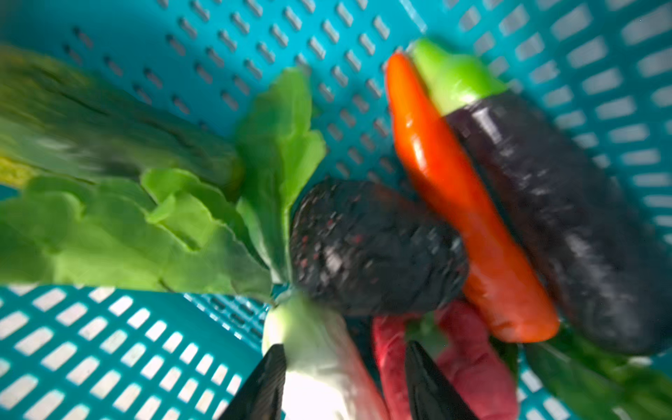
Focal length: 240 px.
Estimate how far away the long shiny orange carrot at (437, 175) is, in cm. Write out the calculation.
Actual size ≈ 12.0 cm
Endpoints: (386, 84), (532, 341)
Size in pixels = sqrt((532 - 386)^2 + (341 - 84)^2) = 296 px
Distance from the camera = focal length * actual size / size in pixels = 240 * 12.0 / 296 = 9.7 cm
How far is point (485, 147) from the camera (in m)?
0.092
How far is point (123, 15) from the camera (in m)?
0.106
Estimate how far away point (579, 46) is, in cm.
8.8
